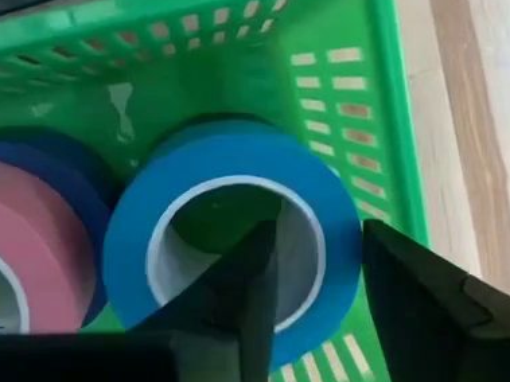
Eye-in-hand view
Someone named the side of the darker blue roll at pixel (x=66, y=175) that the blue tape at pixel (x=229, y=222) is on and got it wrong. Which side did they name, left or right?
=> Left
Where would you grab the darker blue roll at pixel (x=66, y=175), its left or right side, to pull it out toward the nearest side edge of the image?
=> Left
